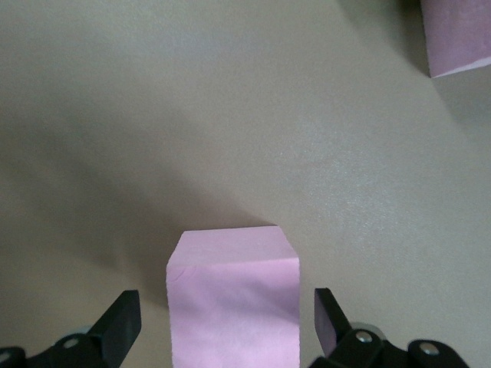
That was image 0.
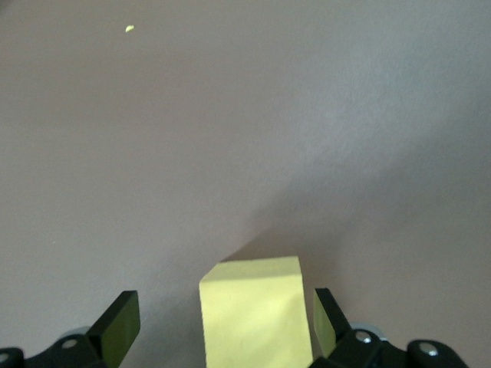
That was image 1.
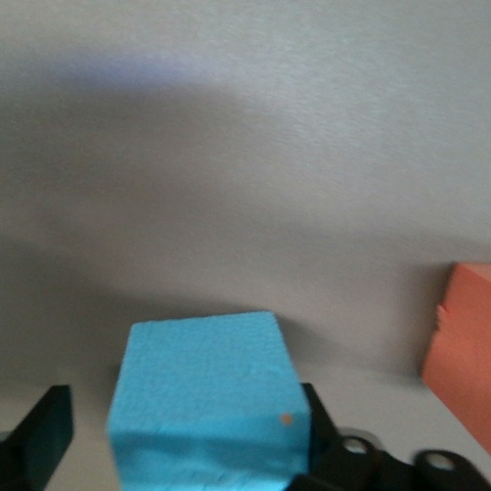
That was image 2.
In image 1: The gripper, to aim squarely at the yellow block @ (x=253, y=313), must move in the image down.
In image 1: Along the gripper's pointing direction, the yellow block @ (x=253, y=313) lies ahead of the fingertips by 0.5in.
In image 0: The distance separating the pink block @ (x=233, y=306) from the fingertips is 1.2in.
